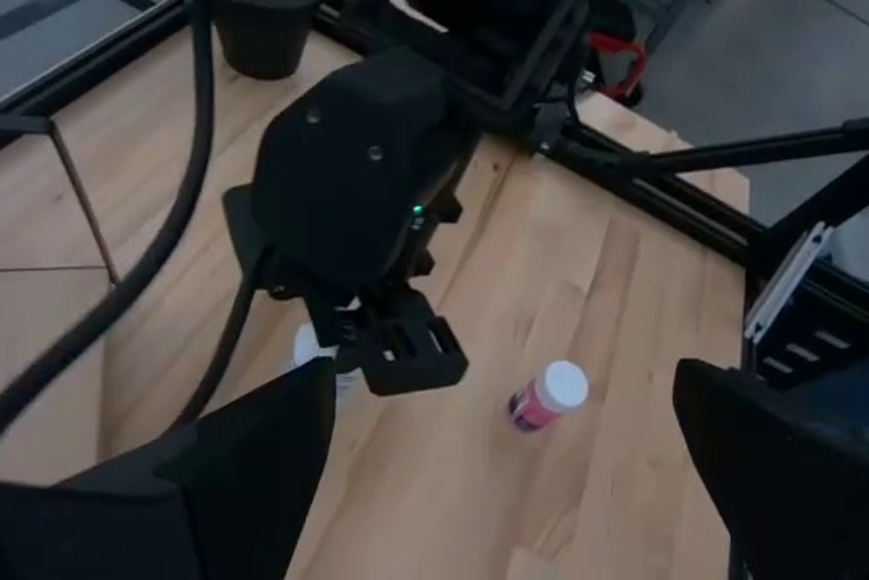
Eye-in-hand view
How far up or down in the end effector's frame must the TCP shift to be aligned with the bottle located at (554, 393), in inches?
6.0 down
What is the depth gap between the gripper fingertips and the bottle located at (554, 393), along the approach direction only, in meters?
0.255
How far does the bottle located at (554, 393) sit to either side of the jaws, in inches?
2.3 right
